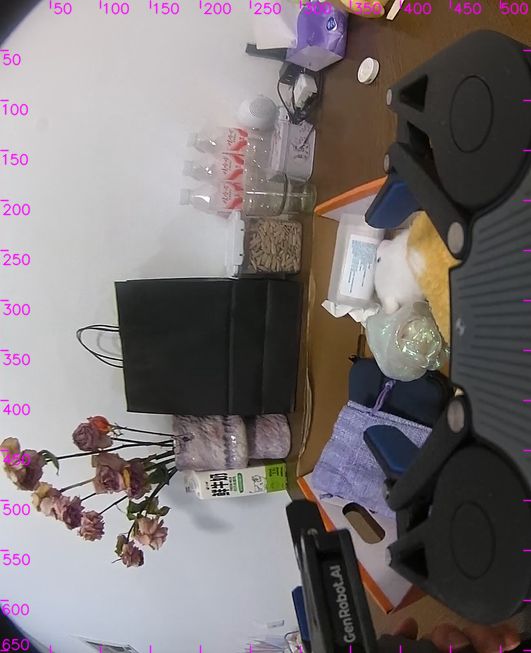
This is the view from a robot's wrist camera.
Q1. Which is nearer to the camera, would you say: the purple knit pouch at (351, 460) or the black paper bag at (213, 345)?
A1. The purple knit pouch.

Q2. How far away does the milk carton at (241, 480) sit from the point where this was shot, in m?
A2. About 0.608 m.

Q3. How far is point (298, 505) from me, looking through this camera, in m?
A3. About 0.162 m.

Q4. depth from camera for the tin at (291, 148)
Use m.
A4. About 0.469 m.

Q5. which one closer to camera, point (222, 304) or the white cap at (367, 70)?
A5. The white cap at (367, 70).

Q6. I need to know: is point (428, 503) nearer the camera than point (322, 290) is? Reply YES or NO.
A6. YES.

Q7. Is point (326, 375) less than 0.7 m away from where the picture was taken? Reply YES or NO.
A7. YES.

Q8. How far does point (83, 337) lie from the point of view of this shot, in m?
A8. About 0.529 m.

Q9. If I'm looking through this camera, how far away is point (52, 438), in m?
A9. About 0.531 m.

